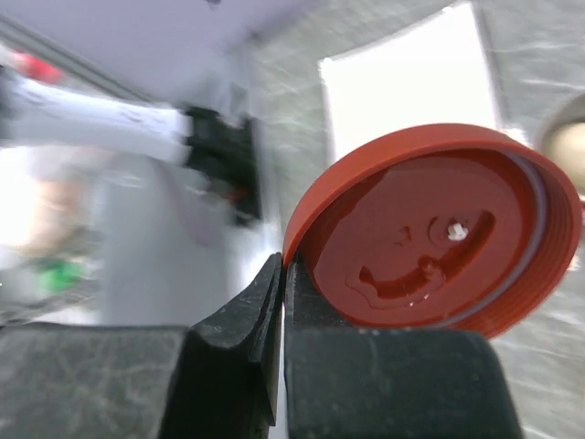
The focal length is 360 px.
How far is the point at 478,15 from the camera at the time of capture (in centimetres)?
46.2

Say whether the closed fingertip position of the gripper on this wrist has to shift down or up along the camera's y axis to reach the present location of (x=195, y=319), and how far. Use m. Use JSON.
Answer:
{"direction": "down", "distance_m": 0.155}

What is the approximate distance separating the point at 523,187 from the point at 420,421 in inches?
5.37

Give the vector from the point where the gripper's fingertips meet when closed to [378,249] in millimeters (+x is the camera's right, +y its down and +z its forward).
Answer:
(39, -5, 2)

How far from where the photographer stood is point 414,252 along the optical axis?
155 mm

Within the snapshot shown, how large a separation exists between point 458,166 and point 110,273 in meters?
0.814

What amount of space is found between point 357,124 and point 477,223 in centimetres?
37.7

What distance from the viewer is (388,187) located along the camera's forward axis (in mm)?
132

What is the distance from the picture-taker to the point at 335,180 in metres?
0.117

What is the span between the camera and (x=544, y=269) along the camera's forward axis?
0.152 m

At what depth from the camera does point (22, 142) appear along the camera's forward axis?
403 millimetres

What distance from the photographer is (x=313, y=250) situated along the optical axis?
0.474ft

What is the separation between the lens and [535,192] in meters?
0.139

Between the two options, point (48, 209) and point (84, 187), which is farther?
point (48, 209)

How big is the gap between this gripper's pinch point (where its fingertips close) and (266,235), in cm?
41.9

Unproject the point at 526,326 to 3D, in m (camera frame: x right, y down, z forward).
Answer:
(0.227, 0.109, 0.356)

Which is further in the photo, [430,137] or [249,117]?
[249,117]

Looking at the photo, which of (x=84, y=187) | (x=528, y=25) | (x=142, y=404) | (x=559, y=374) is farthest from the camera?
(x=84, y=187)

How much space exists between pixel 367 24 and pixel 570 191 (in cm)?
52.5

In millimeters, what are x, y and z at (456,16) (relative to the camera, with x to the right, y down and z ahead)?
(203, -259, 458)

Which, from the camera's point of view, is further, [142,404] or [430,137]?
[430,137]

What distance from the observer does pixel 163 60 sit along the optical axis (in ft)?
2.413

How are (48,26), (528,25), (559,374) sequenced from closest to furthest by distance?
1. (559,374)
2. (528,25)
3. (48,26)

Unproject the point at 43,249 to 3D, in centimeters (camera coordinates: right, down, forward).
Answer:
(-71.2, 8.9, 98.9)

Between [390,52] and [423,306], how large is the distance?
43.6 centimetres

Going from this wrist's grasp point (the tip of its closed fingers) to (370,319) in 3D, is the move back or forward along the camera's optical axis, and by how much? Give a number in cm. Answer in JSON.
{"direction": "forward", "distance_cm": 2.4}

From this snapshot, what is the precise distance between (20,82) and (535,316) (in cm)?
59.8
